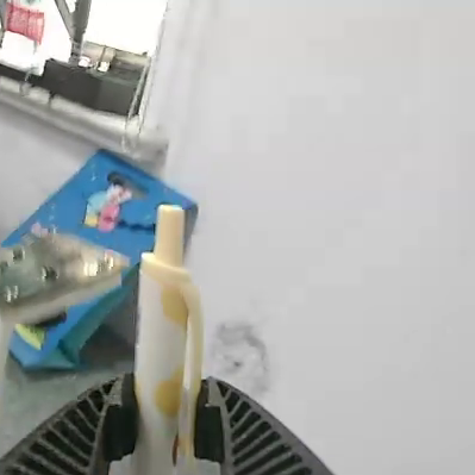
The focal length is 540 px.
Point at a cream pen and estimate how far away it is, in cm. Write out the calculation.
Location: (169, 372)
Edges: (135, 387), (198, 391)
Apparent size = √((198 - 135)² + (391 - 387)²) = 63 px
Real size ≈ 1.4 cm
Depth = focal length × real size / apparent size = 540 × 1.4 / 63 = 12.0 cm
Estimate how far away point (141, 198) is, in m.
0.634
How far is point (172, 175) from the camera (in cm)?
64.3
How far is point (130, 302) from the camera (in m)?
0.704
